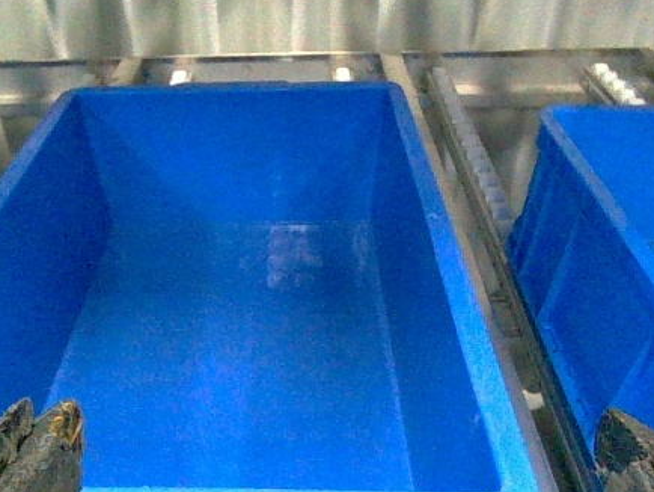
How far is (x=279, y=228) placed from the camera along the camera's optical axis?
0.748 meters

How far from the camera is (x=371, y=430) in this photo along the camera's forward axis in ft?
1.652

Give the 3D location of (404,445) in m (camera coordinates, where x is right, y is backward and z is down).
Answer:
(0.064, -0.490, 0.165)

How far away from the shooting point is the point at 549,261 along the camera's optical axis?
0.581m

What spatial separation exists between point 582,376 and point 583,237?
0.116m

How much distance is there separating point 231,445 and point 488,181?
0.459 meters

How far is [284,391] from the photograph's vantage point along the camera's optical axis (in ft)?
1.760

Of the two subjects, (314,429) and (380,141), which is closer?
(314,429)

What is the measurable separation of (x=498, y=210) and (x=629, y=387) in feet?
1.033

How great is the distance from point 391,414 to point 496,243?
249 millimetres

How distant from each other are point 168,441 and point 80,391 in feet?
0.344

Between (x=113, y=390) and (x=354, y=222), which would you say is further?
(x=354, y=222)

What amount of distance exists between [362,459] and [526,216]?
314 mm

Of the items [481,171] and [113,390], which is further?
[481,171]

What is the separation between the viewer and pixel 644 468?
0.087 meters

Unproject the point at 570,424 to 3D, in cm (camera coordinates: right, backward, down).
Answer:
(19.6, -48.5, 14.4)

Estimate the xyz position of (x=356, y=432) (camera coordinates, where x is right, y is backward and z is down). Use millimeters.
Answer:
(25, -502, 158)

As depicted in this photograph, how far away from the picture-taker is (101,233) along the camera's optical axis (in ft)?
2.279

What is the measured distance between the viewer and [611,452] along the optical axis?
95mm

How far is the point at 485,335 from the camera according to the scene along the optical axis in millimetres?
368

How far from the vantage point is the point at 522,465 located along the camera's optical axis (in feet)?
0.950
